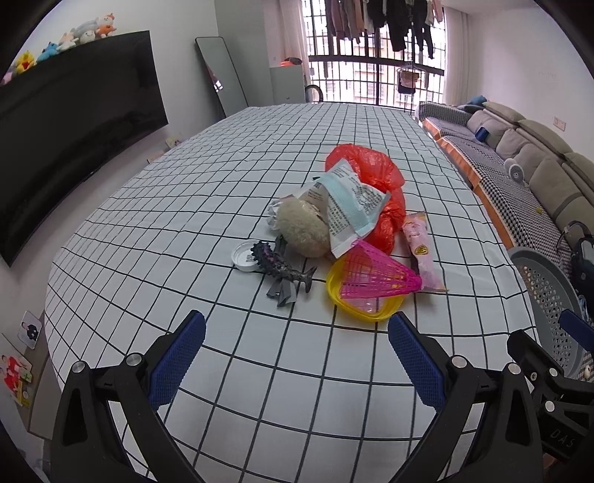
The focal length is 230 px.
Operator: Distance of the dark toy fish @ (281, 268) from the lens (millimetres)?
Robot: approx. 211 mm
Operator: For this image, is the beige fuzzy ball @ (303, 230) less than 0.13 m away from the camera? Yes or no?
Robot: no
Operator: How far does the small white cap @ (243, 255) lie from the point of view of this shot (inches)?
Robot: approx. 10.1 in
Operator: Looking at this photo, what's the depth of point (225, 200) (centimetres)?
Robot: approx. 34.7 cm
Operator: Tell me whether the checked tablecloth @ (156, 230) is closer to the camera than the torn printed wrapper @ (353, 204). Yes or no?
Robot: no
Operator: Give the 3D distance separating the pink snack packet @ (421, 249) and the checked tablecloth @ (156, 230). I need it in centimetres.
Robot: approx. 36.5 cm
